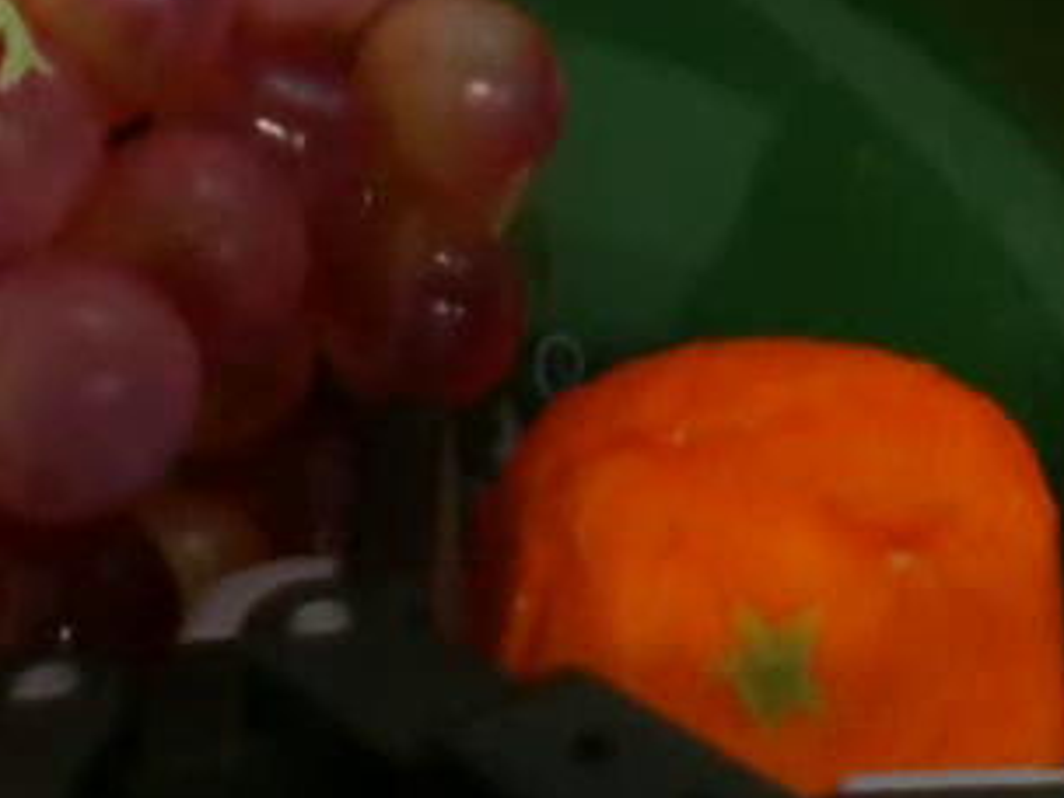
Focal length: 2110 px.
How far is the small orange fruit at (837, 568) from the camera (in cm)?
18.5
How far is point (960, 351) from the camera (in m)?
0.231
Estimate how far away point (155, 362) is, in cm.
16.1
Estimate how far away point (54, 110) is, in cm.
16.5
